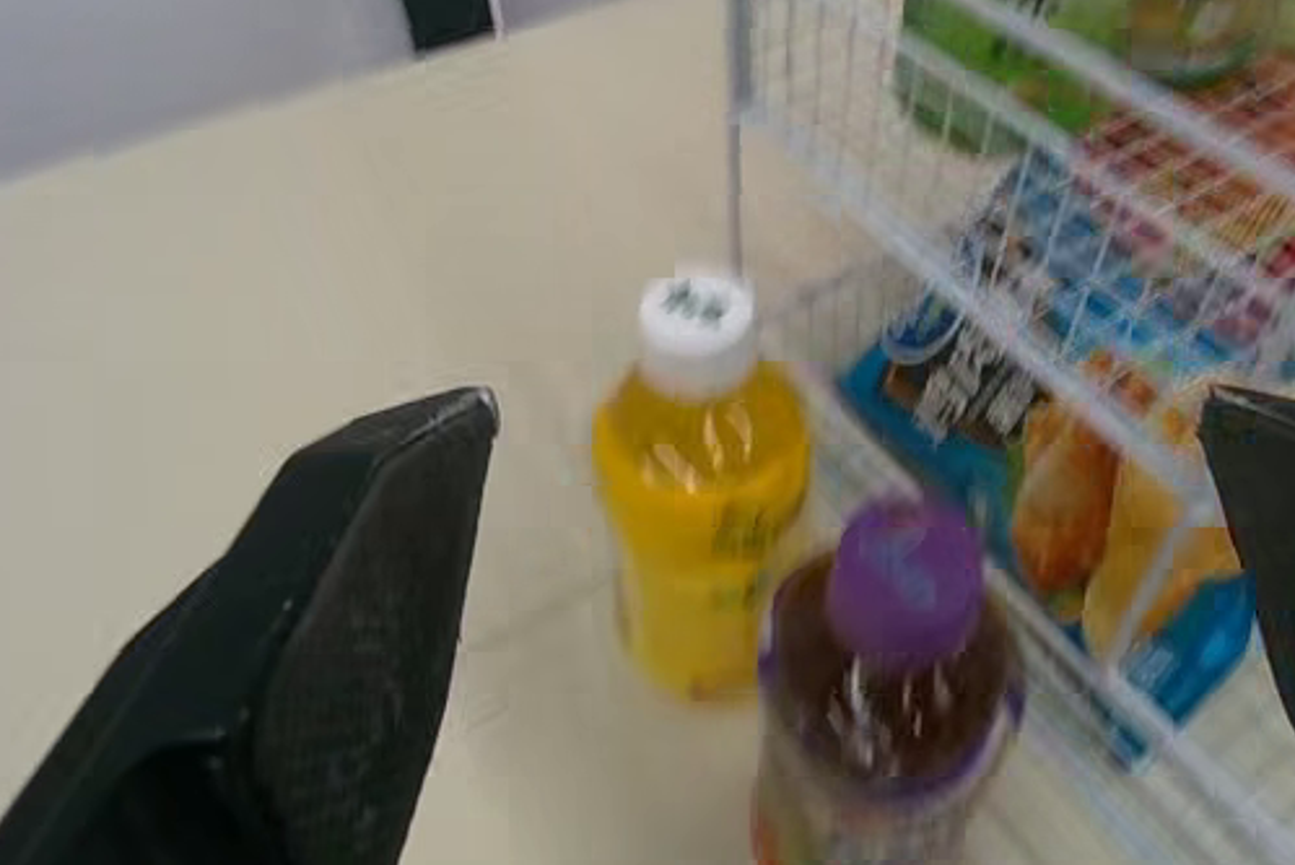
Prompt: What's the actual width across the purple cap? Round it. Spell it out.
Response: One inch.

Prompt: From the camera, how far is the purple cap? Round it. Spell it out.
Response: Eight inches.

